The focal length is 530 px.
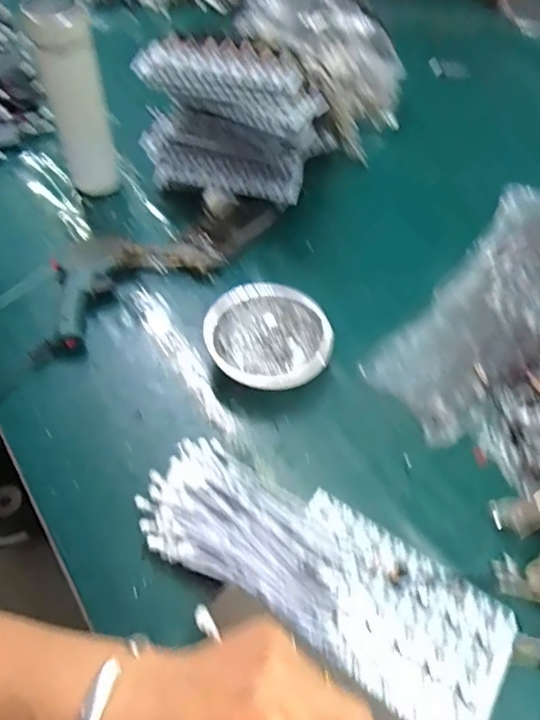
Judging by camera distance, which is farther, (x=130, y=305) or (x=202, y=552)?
(x=130, y=305)

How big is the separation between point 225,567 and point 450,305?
37.4 cm

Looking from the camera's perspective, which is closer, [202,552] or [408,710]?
[408,710]

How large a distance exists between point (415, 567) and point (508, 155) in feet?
3.403

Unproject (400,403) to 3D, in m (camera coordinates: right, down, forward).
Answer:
(0.134, 0.044, 0.544)

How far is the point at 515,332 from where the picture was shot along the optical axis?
1.793 ft

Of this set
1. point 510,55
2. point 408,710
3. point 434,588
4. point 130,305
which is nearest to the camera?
point 408,710

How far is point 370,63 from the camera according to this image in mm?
821

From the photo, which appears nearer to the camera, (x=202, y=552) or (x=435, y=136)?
(x=202, y=552)

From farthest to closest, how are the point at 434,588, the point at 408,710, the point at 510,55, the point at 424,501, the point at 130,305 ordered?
1. the point at 510,55
2. the point at 130,305
3. the point at 424,501
4. the point at 434,588
5. the point at 408,710

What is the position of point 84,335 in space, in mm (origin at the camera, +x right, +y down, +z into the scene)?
(-208, -28, 590)

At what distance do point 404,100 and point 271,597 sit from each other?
1.023 meters

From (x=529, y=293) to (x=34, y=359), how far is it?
529 mm

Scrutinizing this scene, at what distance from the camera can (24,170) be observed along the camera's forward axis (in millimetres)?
806

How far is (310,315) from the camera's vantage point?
0.589m

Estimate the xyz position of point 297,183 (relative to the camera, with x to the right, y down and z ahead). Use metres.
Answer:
(0.037, -0.239, 0.701)

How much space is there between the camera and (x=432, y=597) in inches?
16.67

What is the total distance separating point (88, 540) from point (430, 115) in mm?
1046

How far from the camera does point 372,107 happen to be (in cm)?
82.7

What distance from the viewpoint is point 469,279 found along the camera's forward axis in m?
0.614

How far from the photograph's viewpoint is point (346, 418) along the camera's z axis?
541 mm

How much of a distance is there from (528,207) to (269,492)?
0.492 meters

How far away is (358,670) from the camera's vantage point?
39.4 centimetres
